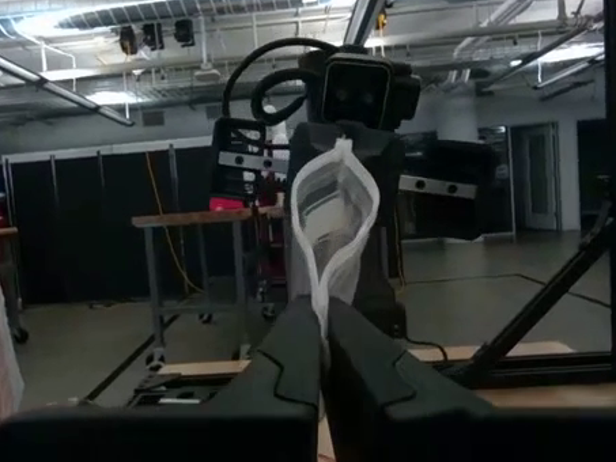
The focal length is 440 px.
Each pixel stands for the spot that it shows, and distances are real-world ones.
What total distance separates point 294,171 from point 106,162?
4742 millimetres

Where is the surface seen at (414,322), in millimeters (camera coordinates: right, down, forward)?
(800, 700, 3405)

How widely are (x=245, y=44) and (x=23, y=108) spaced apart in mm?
2640

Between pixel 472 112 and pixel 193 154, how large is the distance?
3.389 m

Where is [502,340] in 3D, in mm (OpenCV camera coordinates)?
(277, 157, 646)

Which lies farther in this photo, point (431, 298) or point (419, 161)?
point (431, 298)

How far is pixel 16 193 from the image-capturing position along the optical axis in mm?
4352

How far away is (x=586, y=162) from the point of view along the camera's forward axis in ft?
18.299

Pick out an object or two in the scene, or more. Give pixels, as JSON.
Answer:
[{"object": "clear bag", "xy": [318, 290]}]

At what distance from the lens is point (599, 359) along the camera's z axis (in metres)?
0.685

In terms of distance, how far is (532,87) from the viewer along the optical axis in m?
5.544

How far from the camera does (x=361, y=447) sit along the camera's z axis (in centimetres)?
6.9

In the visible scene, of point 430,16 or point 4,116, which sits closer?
point 430,16

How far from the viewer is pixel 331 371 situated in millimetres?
85

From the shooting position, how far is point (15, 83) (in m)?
4.308

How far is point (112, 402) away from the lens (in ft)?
7.432

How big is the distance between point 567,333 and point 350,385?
343.6cm
